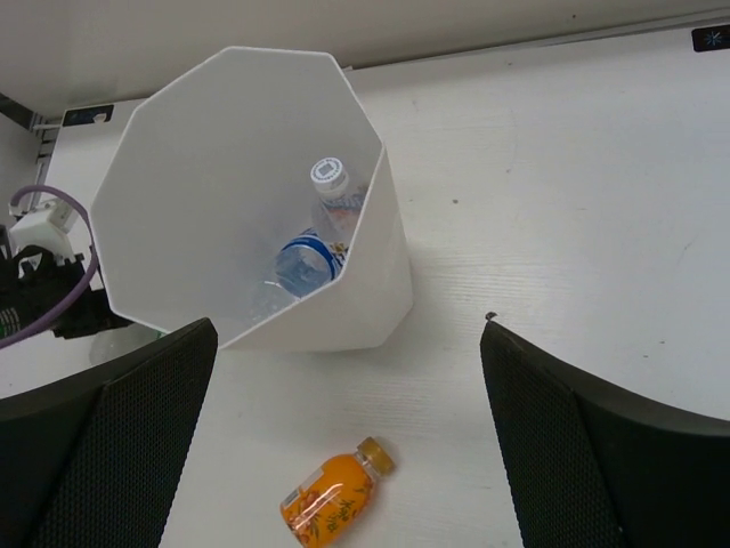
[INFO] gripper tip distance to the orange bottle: 35.1 centimeters
